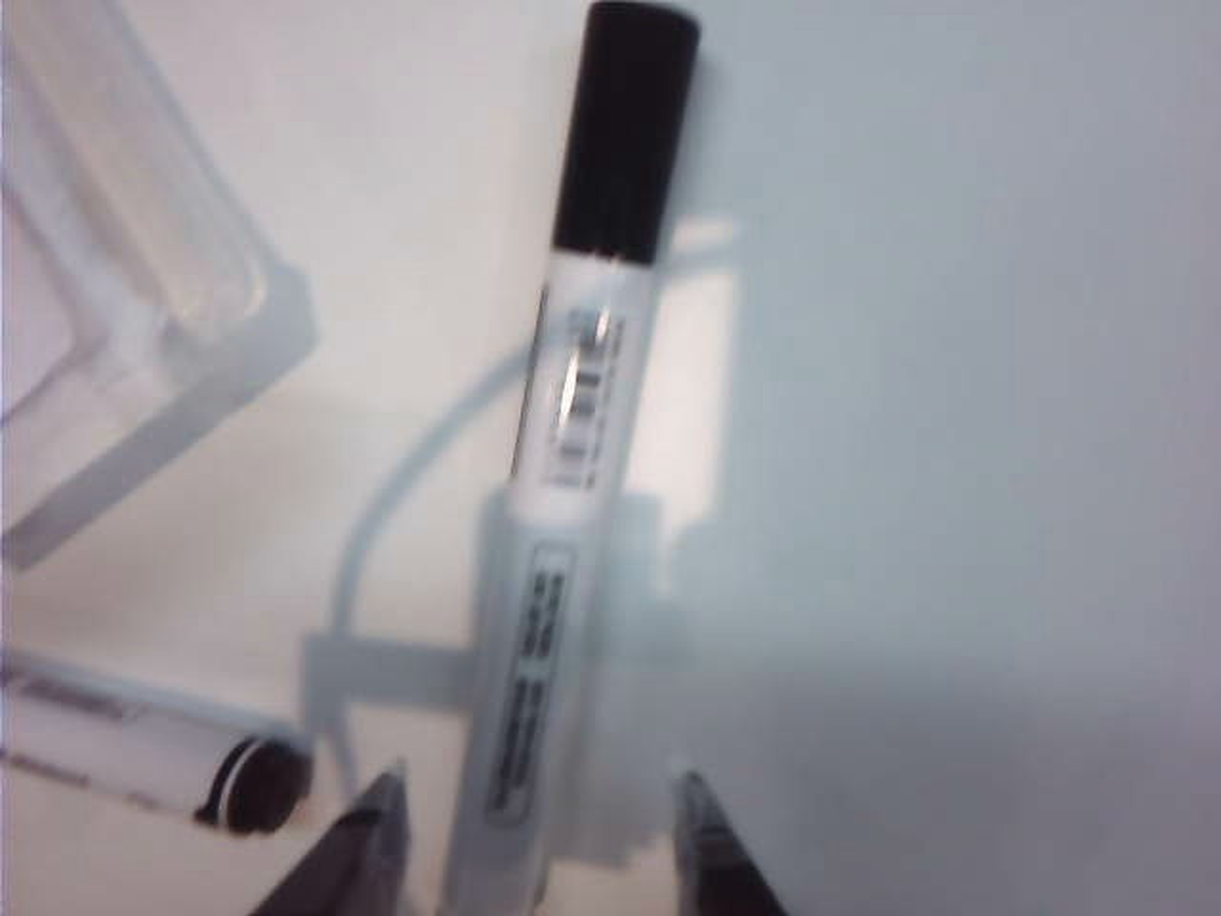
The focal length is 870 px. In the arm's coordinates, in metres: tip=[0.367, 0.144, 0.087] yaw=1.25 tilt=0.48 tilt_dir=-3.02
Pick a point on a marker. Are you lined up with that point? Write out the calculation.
Marker: at (73, 733)
Where the gripper would land: (631, 655)
Gap right in the image ≈ -0.096 m
Gap up in the image ≈ -0.018 m
Image right, in the arm's axes = (cos(yaw), sin(yaw)) = (cos(1.25), sin(1.25)) = (0.315, 0.949)
Image up, in the arm's axes = (-sin(yaw), cos(yaw)) = (-0.949, 0.315)
Move = gap right × image right + gap up × image up = -0.096 × (0.315, 0.949) + (-0.018) × (-0.949, 0.315) = (-0.013, -0.097) m
Goal = tip + move = (0.367, 0.144) + (-0.013, -0.097) = (0.354, 0.047) m
Length of the move = √((-0.013)² + (-0.097)²) = 0.098 m
Lined up (within 0.02 m)? 0.098 ≥ 0.02, so no
